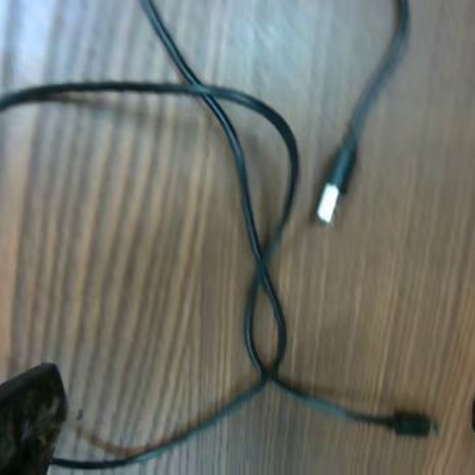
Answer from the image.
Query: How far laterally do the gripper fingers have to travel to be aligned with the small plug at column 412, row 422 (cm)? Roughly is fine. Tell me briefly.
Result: Estimate: 7 centimeters right.
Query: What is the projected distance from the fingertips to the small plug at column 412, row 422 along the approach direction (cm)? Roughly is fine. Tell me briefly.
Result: 7 centimeters along the approach axis.
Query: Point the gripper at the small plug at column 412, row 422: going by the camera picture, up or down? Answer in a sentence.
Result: Shift down, then it points at the small plug at column 412, row 422.
